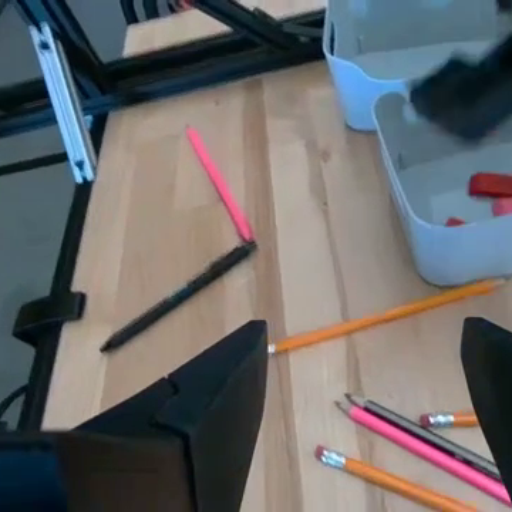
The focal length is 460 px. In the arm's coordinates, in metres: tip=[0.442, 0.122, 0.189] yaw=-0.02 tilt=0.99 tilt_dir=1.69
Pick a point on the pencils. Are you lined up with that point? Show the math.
Pencils: at (410, 444)
Where the gripper would land if lowered straight down: (408, 480)
Error right in the picture ~ 0.003 m
Error up in the picture ~ 0.019 m
Picture right, in the arm's axes = (cos(yaw), sin(yaw)) = (cos(-0.02), sin(-0.02)) = (1.000, -0.020)
Picture up, in the arm's axes = (-sin(yaw), cos(yaw)) = (0.020, 1.000)
Move = error right * picture right + error up * picture up = 0.003 * (1.000, -0.020) + 0.019 * (0.020, 1.000) = (0.003, 0.019) m
New position = tip + move = (0.442, 0.122) + (0.003, 0.019) = (0.445, 0.141) m
Length of the move = sqrt(0.003**2 + 0.019**2) = 0.019 m
Lined up (within 0.02 m)? 0.019 < 0.02, so yes
